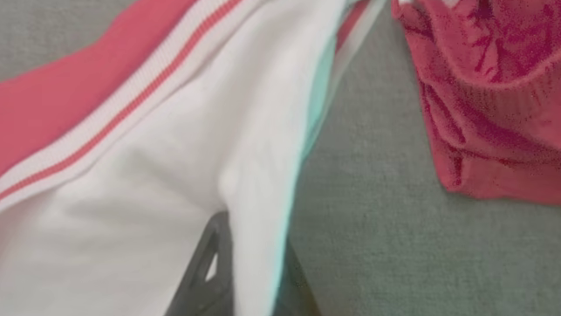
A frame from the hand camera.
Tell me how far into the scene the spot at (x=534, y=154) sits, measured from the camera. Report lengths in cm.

18.6 cm

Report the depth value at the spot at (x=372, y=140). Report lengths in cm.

19.8 cm

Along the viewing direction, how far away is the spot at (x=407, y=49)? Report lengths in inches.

8.7 in

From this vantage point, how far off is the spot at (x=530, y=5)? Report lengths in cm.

18.2 cm

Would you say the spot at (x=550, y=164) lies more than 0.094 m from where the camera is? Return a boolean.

true

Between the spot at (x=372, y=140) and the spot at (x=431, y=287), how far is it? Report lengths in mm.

67 mm

